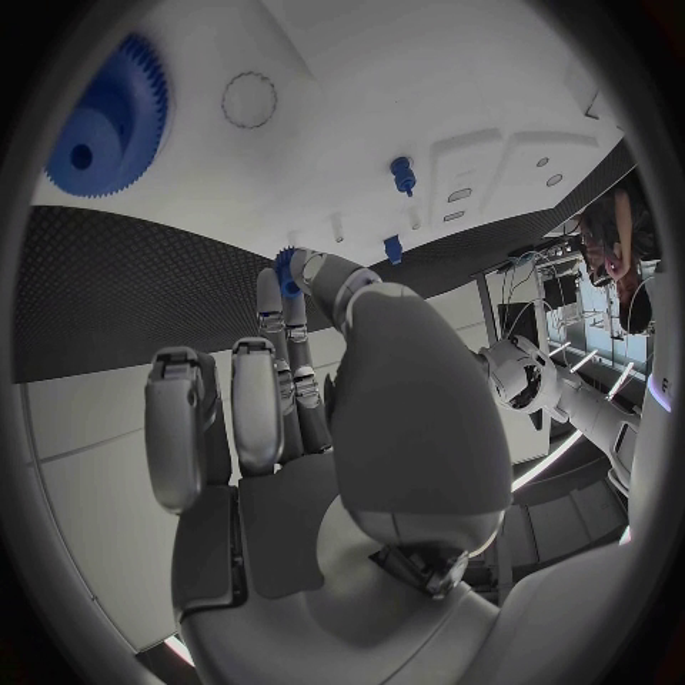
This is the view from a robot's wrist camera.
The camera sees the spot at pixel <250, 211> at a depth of 11.8 centimetres.
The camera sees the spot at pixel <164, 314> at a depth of 21.6 centimetres.
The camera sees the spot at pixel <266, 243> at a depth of 16.0 centimetres.
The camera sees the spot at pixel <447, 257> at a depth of 36.6 centimetres.
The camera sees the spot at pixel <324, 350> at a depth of 107.9 centimetres.
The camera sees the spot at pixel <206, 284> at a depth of 19.7 centimetres.
